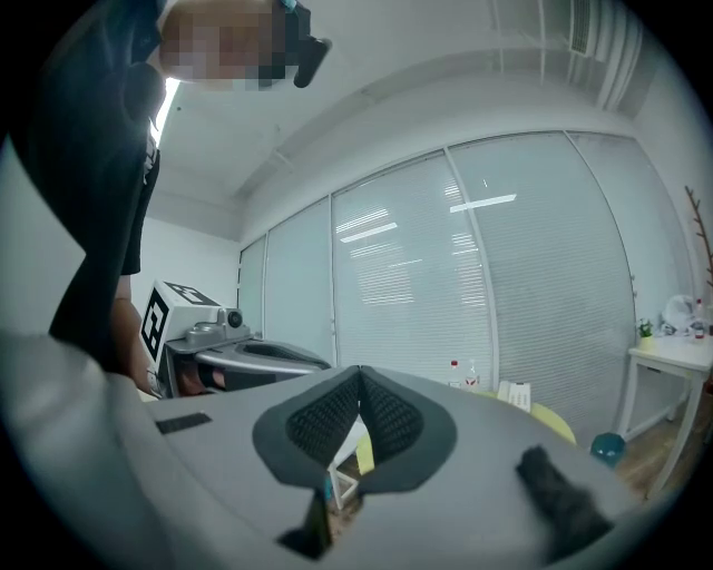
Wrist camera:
Is the spot at (485, 314) or is the spot at (425, 172) the farther one from the camera? Answer in a sentence.
Answer:
Of the spot at (485, 314) and the spot at (425, 172), the one with the larger depth is the spot at (425, 172).
Is the spot at (428, 242) or is the spot at (217, 242) the farther one from the camera? Answer in a sentence.
Answer:
Of the spot at (428, 242) and the spot at (217, 242), the one with the larger depth is the spot at (217, 242).
Is the spot at (251, 323) or is the spot at (382, 286) the farther one from the camera? Answer in a sentence.
Answer:
Of the spot at (251, 323) and the spot at (382, 286), the one with the larger depth is the spot at (251, 323).
